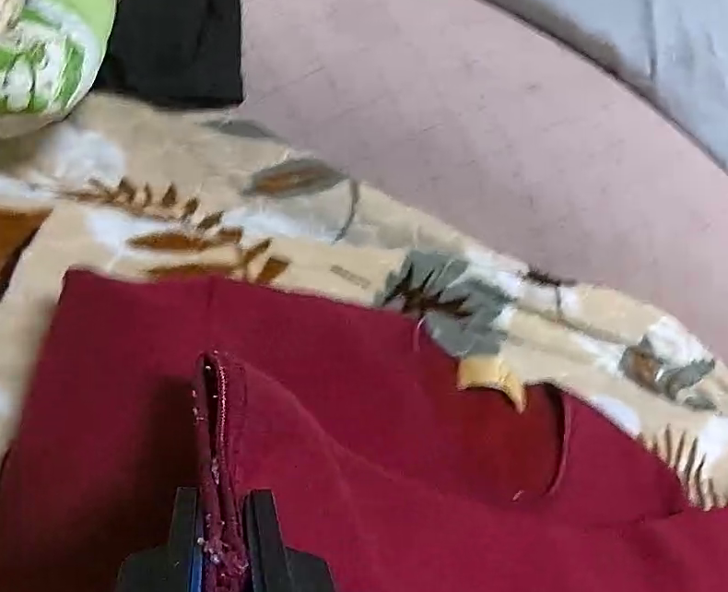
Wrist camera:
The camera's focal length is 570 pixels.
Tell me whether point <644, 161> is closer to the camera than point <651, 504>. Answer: No
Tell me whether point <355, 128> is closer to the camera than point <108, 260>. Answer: No
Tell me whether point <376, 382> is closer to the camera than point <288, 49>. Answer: Yes
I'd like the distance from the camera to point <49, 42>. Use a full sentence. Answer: The camera sees point <49, 42> at a depth of 0.247 meters.
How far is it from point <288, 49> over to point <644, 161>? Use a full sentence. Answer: Measured point to point, point <288, 49> and point <644, 161> are 0.315 meters apart.
